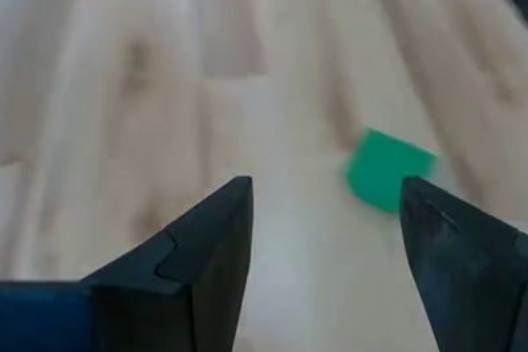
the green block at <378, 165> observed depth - 0.210 meters
